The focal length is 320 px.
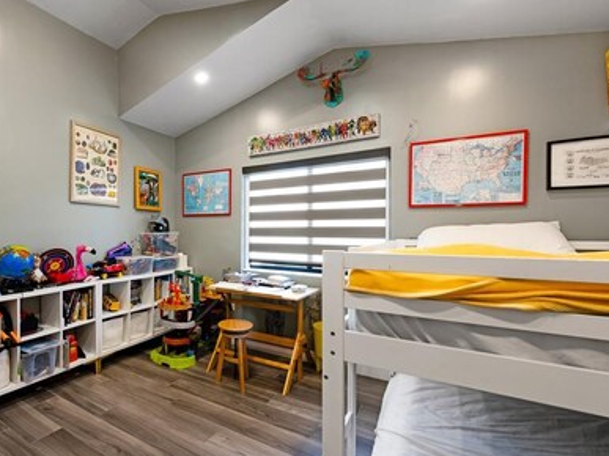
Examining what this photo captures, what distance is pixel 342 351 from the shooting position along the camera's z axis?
99 cm

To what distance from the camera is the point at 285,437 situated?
71.7 inches

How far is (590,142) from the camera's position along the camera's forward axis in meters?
2.52

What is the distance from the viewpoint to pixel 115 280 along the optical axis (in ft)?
7.89

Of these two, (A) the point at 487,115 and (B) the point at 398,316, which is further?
(A) the point at 487,115

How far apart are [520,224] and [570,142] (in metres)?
0.59

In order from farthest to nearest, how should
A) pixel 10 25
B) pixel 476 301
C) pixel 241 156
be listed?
pixel 241 156 → pixel 10 25 → pixel 476 301

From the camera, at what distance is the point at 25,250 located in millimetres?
1873

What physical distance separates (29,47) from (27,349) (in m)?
2.28

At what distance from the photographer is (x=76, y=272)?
2154 mm

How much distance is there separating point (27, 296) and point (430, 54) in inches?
135

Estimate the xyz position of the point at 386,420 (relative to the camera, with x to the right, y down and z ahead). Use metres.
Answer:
(0.31, 0.82, 1.49)

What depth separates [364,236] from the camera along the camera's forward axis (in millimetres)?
3062

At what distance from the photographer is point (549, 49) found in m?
2.59

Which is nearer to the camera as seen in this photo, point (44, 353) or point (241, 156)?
point (44, 353)

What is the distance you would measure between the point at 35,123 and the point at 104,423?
226cm

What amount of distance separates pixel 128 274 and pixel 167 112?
5.47ft

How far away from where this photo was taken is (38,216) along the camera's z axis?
2.15 meters

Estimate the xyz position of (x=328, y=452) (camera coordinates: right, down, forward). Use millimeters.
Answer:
(47, 670, 997)

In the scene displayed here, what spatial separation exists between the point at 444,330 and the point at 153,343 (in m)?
2.91

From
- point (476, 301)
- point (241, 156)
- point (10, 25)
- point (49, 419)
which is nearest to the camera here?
point (476, 301)

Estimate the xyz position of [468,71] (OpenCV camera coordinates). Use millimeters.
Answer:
(1083, -1122, 2726)

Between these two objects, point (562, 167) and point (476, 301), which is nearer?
point (476, 301)
